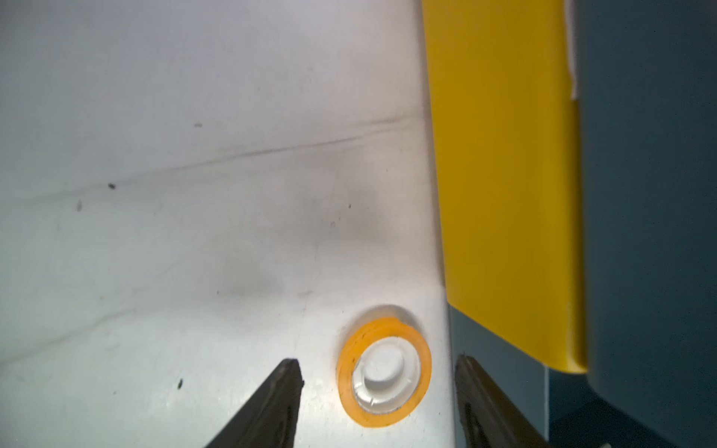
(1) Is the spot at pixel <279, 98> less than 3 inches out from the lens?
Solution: no
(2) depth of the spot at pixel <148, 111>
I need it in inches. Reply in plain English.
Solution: About 4.0 inches.
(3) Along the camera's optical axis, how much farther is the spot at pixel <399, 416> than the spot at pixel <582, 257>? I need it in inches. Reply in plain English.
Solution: by 2.6 inches
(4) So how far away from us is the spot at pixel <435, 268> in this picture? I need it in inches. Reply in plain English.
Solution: Around 5.8 inches.
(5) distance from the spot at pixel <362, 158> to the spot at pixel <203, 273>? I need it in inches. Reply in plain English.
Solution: Somewhere around 3.5 inches.
